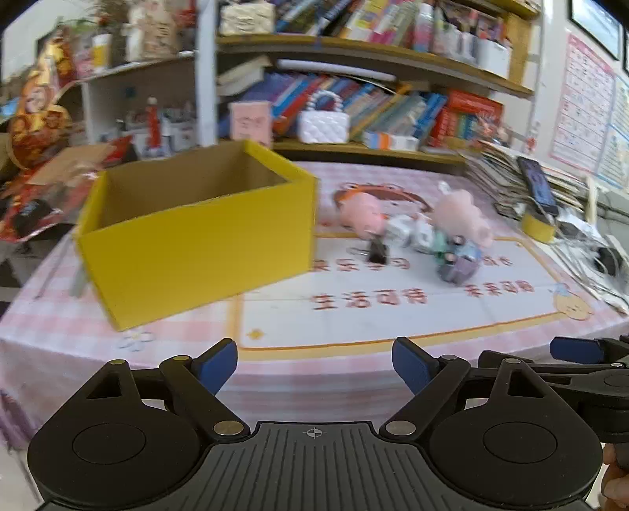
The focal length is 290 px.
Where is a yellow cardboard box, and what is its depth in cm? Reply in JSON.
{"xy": [186, 231], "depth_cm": 23.9}
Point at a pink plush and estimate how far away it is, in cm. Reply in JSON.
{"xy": [361, 212], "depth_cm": 40.6}
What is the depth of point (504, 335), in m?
0.28
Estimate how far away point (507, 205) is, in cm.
59.0
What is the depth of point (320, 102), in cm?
66.7
